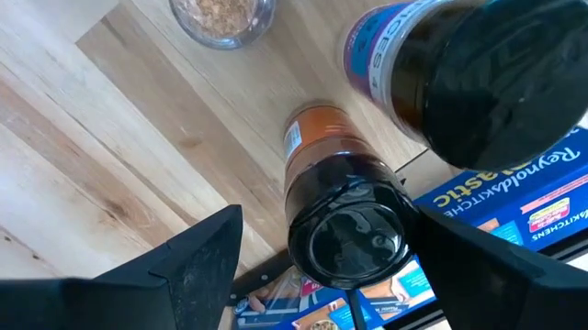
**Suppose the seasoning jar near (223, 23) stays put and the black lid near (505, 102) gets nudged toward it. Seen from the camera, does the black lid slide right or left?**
left

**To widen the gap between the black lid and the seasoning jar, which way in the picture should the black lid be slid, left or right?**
right

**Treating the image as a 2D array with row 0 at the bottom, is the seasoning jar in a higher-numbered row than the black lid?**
yes

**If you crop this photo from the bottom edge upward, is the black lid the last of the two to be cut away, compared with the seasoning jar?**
no

